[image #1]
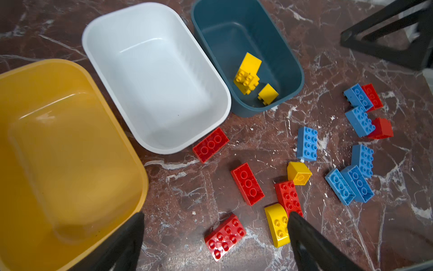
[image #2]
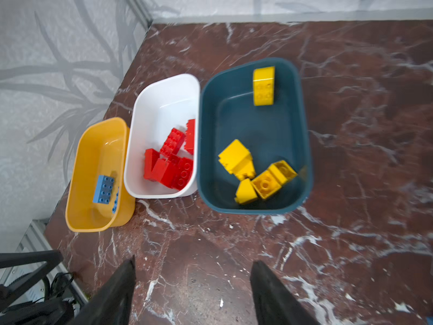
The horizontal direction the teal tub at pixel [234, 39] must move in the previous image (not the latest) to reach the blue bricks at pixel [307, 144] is right.
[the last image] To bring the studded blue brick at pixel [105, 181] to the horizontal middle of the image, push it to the right.
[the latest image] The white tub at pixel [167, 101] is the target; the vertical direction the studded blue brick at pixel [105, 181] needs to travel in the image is up.
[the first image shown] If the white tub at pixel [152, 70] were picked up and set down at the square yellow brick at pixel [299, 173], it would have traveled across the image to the right.
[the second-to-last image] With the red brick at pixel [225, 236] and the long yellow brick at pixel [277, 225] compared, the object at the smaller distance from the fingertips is the red brick.
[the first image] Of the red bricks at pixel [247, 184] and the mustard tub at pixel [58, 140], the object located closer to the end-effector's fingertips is the red bricks.
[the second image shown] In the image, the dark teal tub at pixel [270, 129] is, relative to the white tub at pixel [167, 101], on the right.
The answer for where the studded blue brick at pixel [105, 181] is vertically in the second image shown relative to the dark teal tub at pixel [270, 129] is down.
